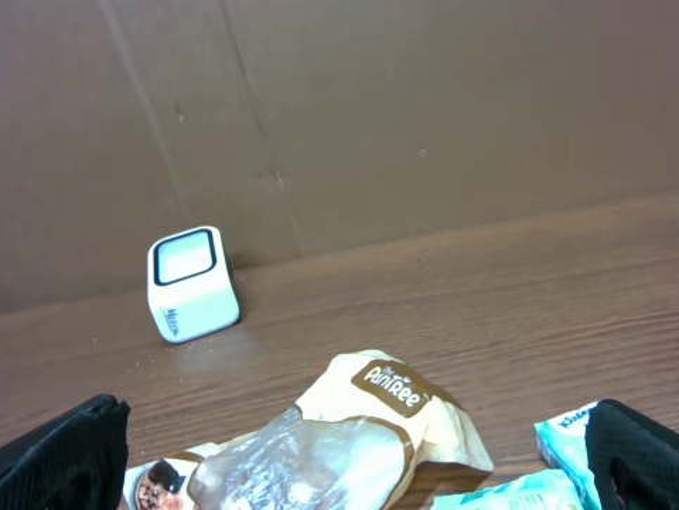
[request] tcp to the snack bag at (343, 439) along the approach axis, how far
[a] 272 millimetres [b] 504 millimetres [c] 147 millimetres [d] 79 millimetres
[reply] [c] 147 millimetres
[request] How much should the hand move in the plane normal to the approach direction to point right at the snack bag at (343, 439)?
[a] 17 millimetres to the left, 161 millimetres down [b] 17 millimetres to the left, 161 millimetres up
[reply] [a] 17 millimetres to the left, 161 millimetres down
